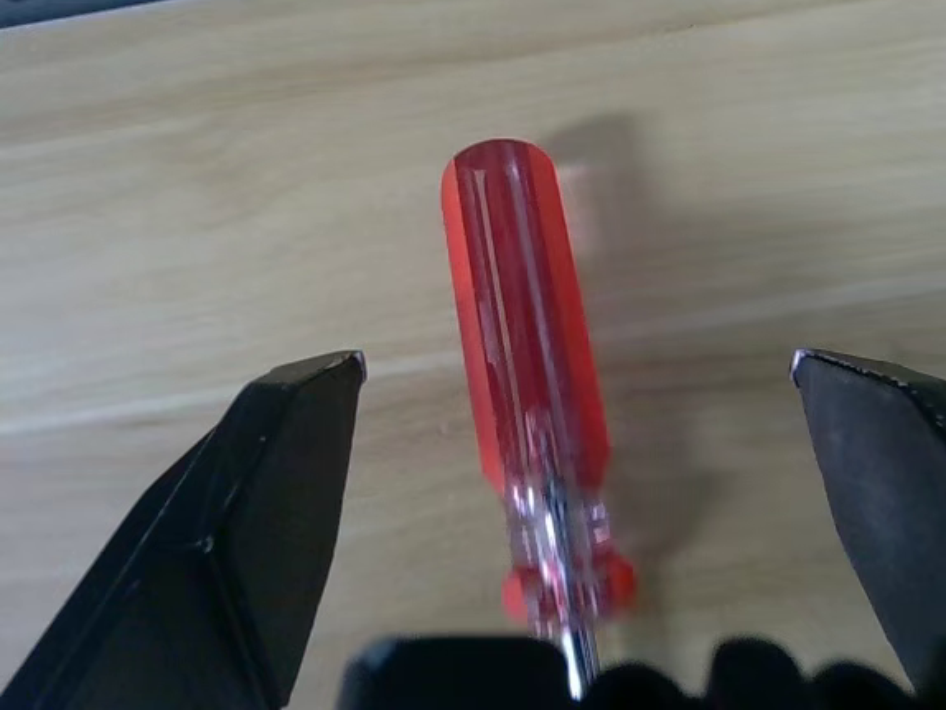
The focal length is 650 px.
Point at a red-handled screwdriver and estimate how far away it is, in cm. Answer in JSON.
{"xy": [523, 415], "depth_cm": 11.4}
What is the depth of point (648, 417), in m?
0.123
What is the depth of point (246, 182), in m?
0.145
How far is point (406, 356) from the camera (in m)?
0.131
